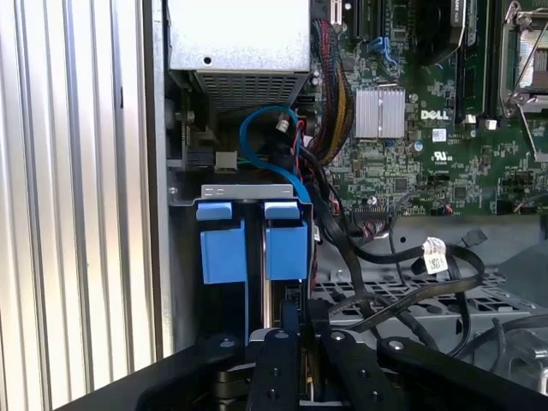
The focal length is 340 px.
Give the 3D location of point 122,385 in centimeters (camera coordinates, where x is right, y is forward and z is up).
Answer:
(-3.9, 8.5, -4.5)

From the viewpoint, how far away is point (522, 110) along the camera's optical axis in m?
0.30

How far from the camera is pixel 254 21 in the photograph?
14.7cm

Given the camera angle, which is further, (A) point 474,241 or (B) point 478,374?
(A) point 474,241

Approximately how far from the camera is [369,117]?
0.29 m

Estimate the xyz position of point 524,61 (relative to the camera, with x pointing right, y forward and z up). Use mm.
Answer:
(226, 303, 134)

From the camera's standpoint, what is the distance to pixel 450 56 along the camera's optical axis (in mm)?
298

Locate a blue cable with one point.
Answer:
(244, 137)

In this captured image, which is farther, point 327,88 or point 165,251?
point 327,88

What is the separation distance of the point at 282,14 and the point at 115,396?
0.502ft

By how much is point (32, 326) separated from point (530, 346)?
0.40 metres

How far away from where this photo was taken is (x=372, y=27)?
29.0cm

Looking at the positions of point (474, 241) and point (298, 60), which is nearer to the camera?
point (298, 60)

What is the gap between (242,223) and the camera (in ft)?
0.55

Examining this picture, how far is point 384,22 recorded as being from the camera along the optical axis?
0.952 ft

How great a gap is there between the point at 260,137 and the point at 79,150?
0.595ft

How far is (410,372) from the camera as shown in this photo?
0.321 ft

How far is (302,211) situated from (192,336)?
0.12 m
